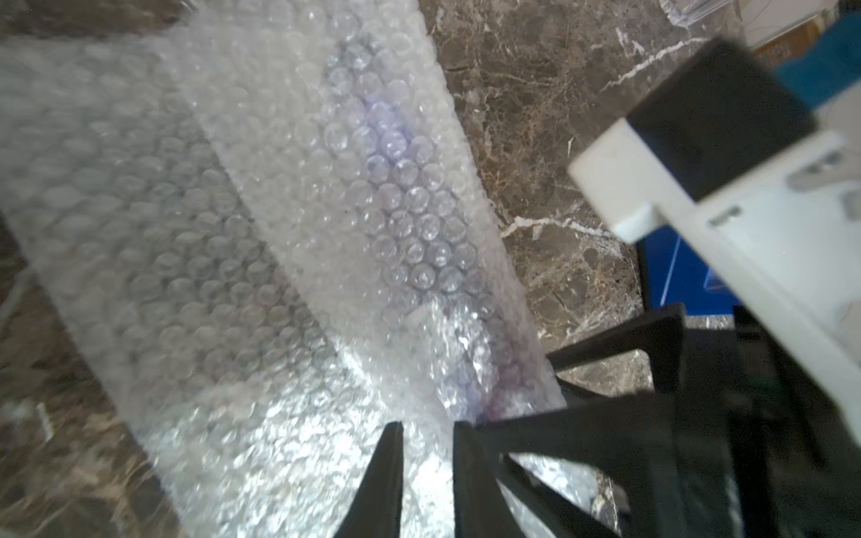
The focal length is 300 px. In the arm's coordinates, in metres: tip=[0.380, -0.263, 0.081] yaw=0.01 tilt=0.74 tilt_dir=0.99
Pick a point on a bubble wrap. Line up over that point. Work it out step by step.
Bubble wrap: pixel (246, 208)
Spot straight below the gripper: (369, 390)
Error right in the image ≈ -0.058 m
Error up in the image ≈ 0.082 m
Image right, in the arm's axes = (cos(yaw), sin(yaw)) = (cos(0.01), sin(0.01)) = (1.000, 0.010)
Image up, in the arm's axes = (-sin(yaw), cos(yaw)) = (-0.010, 1.000)
Move = error right · image right + error up · image up = -0.058 · (1.000, 0.010) + 0.082 · (-0.010, 1.000) = (-0.059, 0.081) m
New position = tip + move = (0.380, -0.263) + (-0.059, 0.081) = (0.321, -0.182) m
Distance to move = √((-0.059)² + 0.081²) = 0.100 m
Lined up already (within 0.02 m)? 0.100 ≥ 0.02, so no
